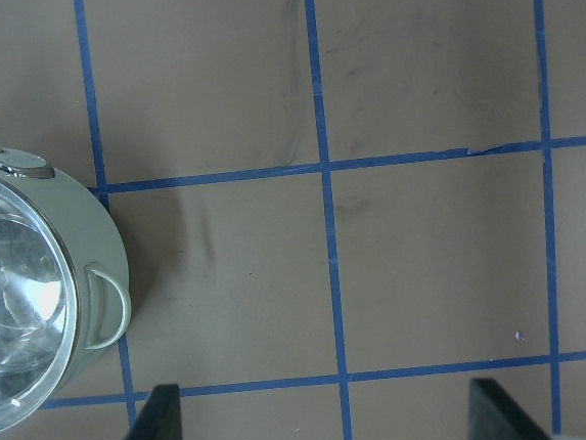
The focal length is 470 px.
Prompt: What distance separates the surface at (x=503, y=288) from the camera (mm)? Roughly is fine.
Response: 525 mm.

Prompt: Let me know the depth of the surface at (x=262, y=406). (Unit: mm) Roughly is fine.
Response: 541 mm.

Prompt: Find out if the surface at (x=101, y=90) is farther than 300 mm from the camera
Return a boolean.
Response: True

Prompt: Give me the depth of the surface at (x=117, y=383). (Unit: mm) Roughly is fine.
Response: 539 mm.

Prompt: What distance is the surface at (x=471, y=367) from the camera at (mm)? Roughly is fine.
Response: 535 mm.

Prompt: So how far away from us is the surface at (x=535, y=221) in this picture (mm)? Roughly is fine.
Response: 516 mm.

